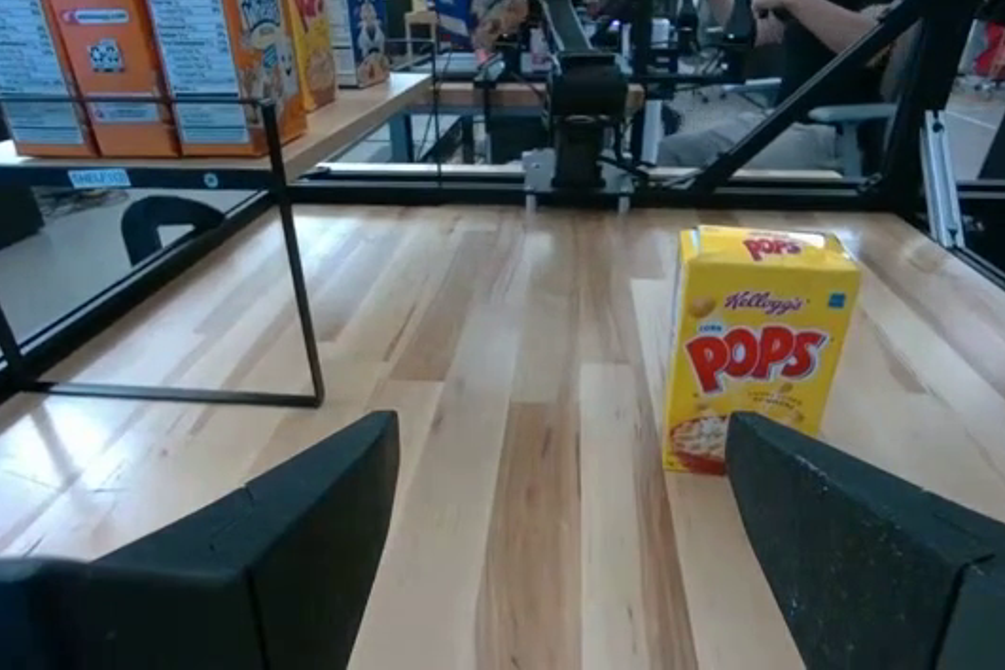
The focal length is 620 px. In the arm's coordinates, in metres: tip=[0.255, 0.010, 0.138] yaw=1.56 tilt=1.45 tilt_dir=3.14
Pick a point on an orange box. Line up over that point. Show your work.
Orange box: at (222, 29)
Where the gripper would land: below the image
Gap right in the image ≈ -0.152 m
Gap up in the image ≈ 0.239 m
Image right, in the arm's axes = (cos(yaw), sin(yaw)) = (cos(1.56), sin(1.56)) = (0.011, 1.000)
Image up, in the arm's axes = (-sin(yaw), cos(yaw)) = (-1.000, 0.011)
Move = gap right * image right + gap up * image up = -0.152 * (0.011, 1.000) + 0.239 * (-1.000, 0.011) = (-0.241, -0.149) m
Target = tip + move = (0.255, 0.010) + (-0.241, -0.149) = (0.014, -0.139) m
Distance to move = sqrt((-0.241)^2 + (-0.149)^2) = 0.283 m
Already lined up (within 0.02 m)? 0.283 >= 0.02, so no
